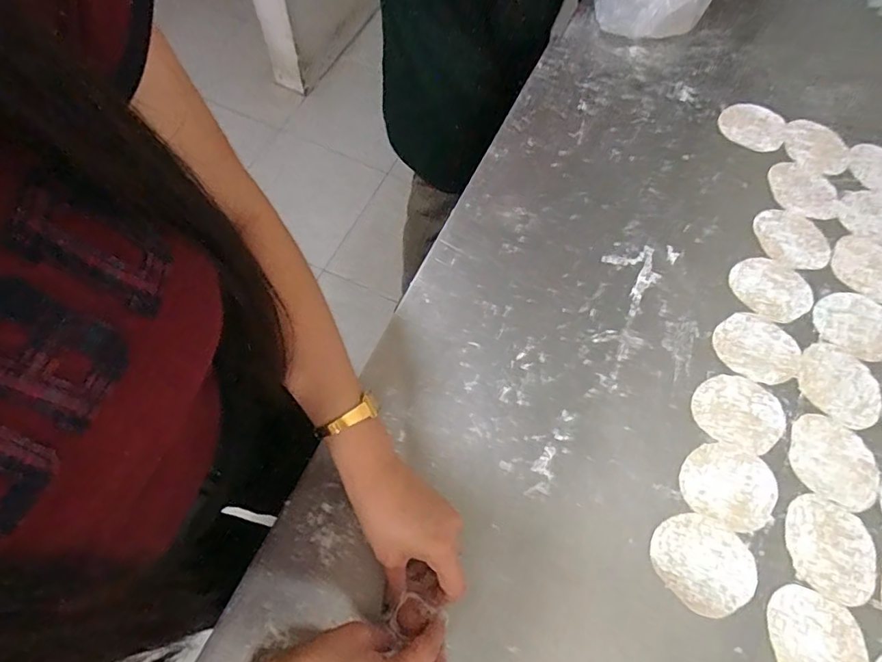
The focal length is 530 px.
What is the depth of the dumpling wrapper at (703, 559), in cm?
46.6
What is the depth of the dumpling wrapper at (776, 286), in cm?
59.8
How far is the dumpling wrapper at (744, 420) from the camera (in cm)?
53.3
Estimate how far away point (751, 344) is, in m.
0.56
